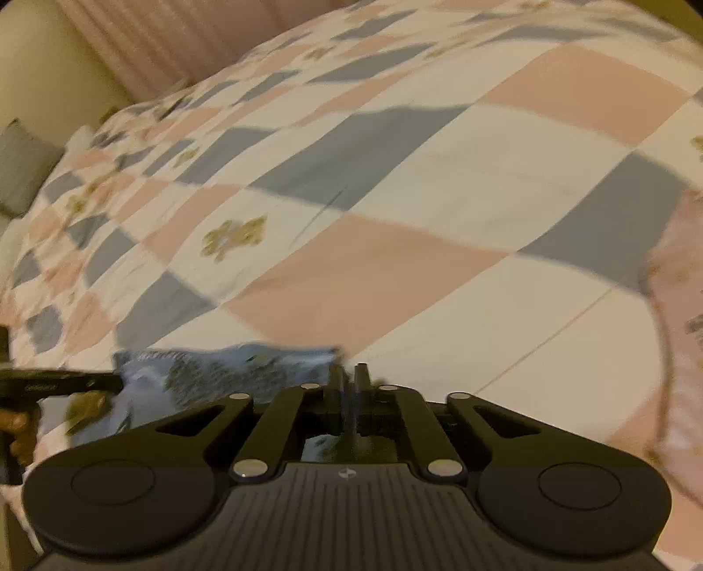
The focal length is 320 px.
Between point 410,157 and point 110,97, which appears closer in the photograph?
point 410,157

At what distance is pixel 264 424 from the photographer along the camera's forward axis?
7.2cm

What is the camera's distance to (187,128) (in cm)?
64.9

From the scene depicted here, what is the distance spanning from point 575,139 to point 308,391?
0.245 meters

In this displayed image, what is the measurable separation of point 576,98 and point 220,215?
365mm

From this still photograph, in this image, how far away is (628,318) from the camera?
12.8 centimetres

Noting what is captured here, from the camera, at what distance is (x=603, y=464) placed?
4.5cm

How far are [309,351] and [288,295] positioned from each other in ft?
0.218

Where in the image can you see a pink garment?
(679, 330)

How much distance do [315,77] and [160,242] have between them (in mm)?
372

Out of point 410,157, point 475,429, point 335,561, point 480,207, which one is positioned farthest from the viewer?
point 410,157

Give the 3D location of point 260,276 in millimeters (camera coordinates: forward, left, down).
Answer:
(267, 72, -17)

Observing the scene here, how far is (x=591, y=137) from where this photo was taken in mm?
173

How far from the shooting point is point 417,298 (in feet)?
0.644

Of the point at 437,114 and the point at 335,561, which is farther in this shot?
the point at 437,114

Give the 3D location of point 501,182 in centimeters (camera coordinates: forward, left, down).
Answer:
(20.1, -10.7, -8.0)

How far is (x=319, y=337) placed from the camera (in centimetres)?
21.3

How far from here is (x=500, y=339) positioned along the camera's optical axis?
0.526ft
